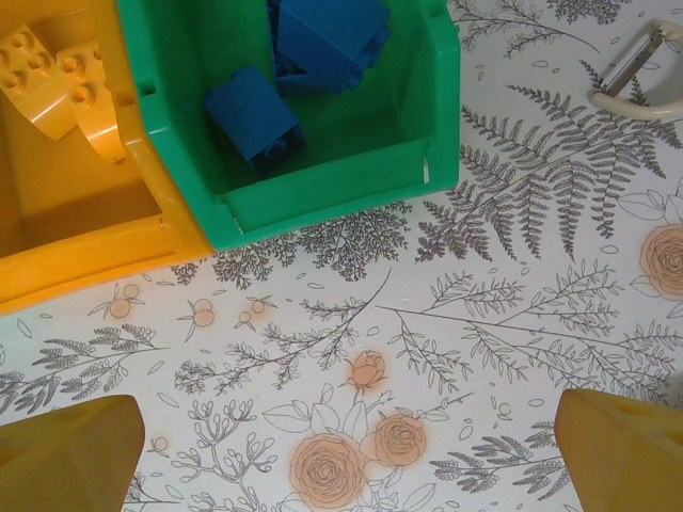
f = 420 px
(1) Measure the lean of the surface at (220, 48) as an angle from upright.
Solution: Approx. 85°.
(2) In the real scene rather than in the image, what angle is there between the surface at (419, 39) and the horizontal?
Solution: Approx. 87°.
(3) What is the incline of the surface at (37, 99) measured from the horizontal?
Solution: Approx. 19°.
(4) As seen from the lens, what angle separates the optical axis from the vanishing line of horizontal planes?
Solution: Approx. 84°.
